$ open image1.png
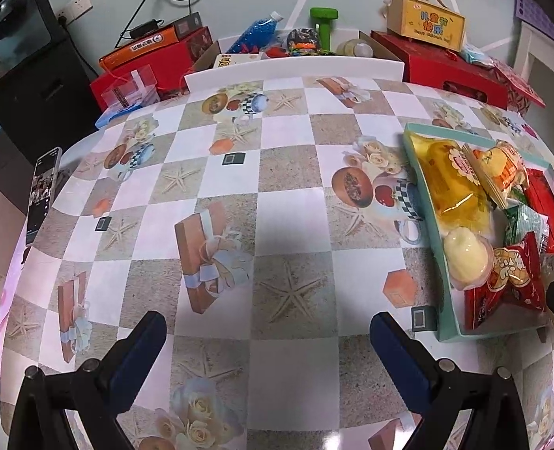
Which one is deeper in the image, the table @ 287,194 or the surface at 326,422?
the table @ 287,194
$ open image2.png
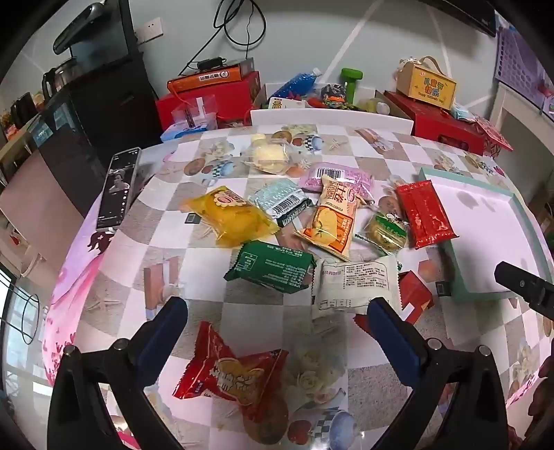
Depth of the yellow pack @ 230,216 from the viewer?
21.9 centimetres
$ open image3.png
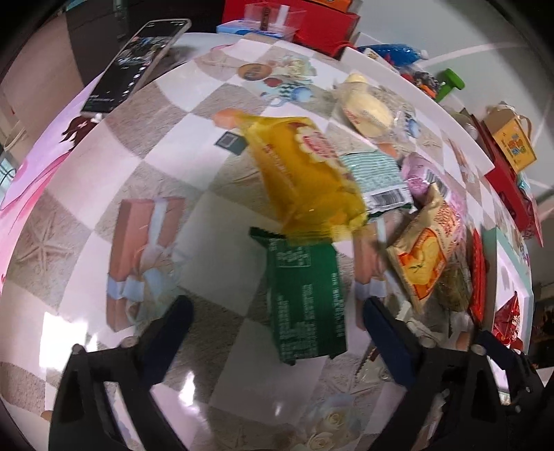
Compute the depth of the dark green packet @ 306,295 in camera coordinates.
11.0 centimetres
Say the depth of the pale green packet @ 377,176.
14.6 centimetres
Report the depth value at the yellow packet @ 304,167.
10.9 centimetres
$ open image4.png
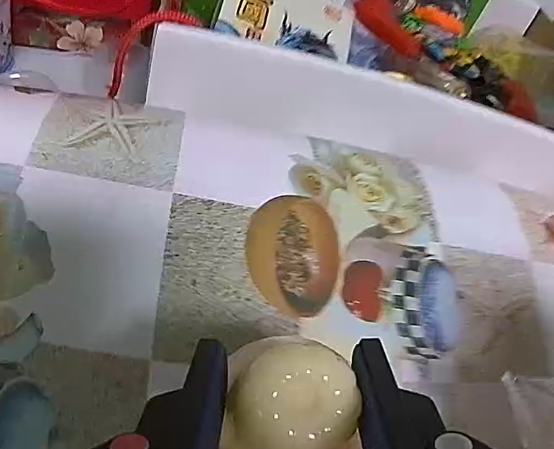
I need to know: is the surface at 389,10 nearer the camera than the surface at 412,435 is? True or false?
false
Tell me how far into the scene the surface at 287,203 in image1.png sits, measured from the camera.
21.7 centimetres
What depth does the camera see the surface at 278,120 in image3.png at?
12.1 centimetres
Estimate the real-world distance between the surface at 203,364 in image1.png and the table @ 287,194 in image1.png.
16.0 centimetres
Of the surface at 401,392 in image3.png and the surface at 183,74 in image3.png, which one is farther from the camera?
the surface at 183,74 in image3.png
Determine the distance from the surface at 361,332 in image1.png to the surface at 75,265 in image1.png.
30.2 centimetres
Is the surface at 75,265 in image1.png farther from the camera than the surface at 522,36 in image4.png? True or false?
false
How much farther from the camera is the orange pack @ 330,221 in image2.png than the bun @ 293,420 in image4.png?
13.0 centimetres
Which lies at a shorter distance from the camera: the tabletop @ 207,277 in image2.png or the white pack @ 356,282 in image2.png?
the white pack
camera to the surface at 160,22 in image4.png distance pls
22.9 centimetres
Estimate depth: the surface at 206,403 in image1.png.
13.2 centimetres
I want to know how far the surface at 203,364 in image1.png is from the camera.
14.9 centimetres
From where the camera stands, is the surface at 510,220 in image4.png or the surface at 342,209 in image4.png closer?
the surface at 342,209 in image4.png
